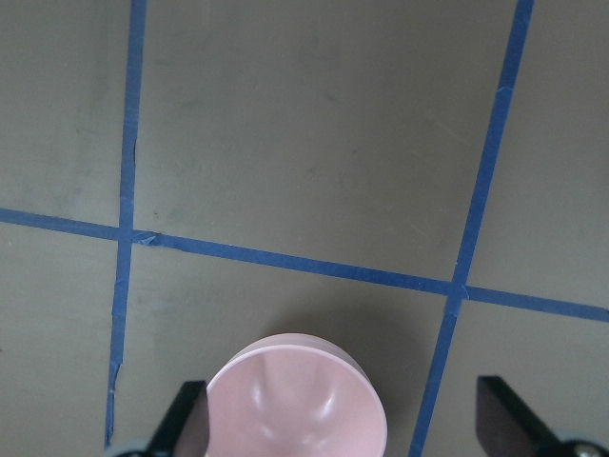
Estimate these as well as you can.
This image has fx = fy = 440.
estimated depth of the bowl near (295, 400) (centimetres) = 32.8
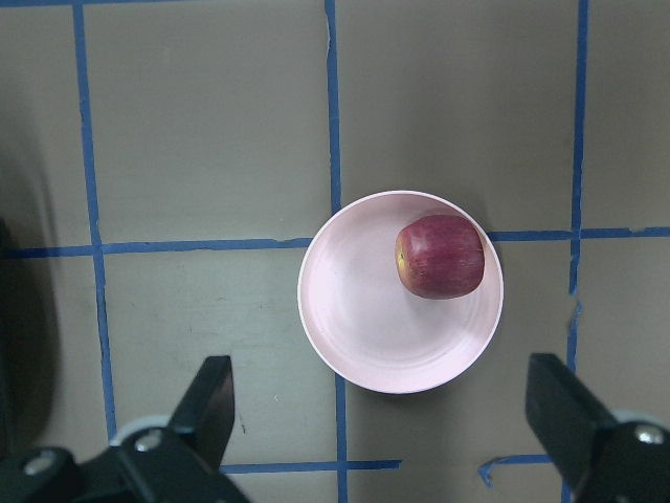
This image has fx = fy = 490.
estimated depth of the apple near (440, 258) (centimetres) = 41.2
